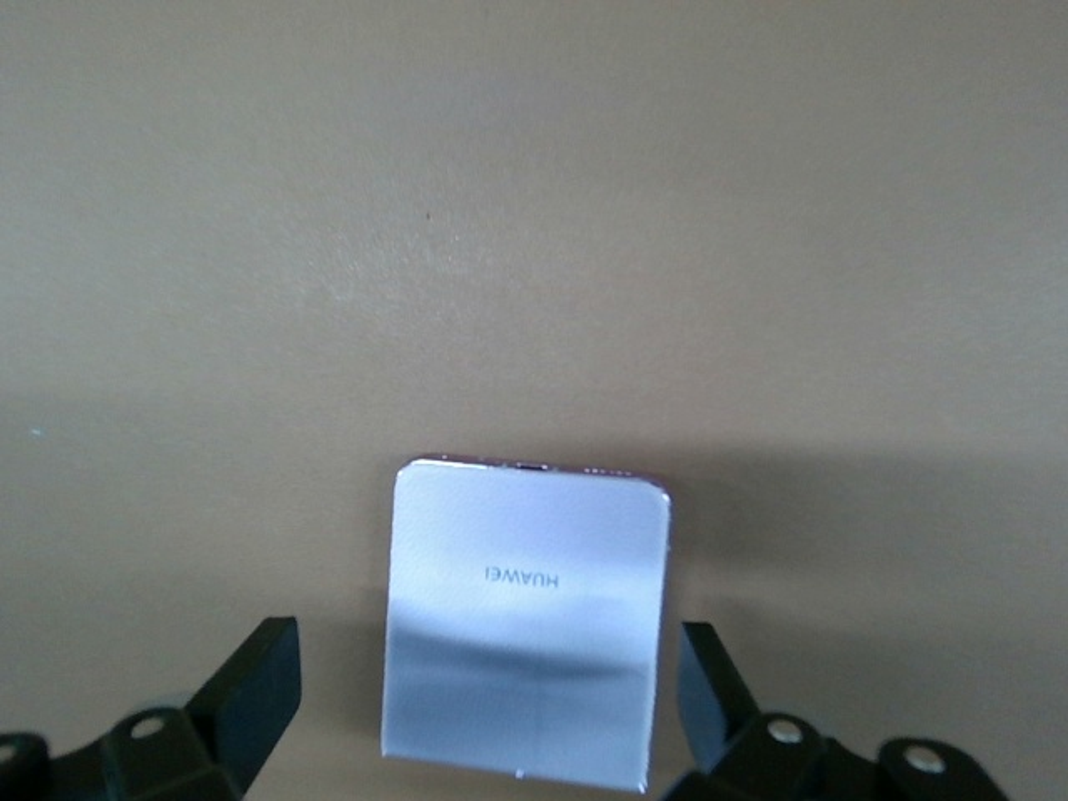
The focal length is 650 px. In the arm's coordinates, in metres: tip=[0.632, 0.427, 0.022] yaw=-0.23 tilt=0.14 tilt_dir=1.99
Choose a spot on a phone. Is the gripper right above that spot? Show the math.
Phone: pixel (528, 566)
Where the gripper would land: (500, 624)
Gap right in the picture ≈ 0.008 m
Gap up in the picture ≈ 0.015 m
Picture right, in the arm's axes = (cos(yaw), sin(yaw)) = (cos(-0.23), sin(-0.23)) = (0.974, -0.228)
Picture up, in the arm's axes = (-sin(yaw), cos(yaw)) = (0.228, 0.974)
Move = gap right × picture right + gap up × picture up = 0.008 × (0.974, -0.228) + 0.015 × (0.228, 0.974) = (0.011, 0.013) m
New position = tip + move = (0.632, 0.427) + (0.011, 0.013) = (0.643, 0.440) m
Distance to move = √(0.011² + 0.013²) = 0.017 m
Lined up (within 0.02 m)? 0.017 < 0.02, so yes
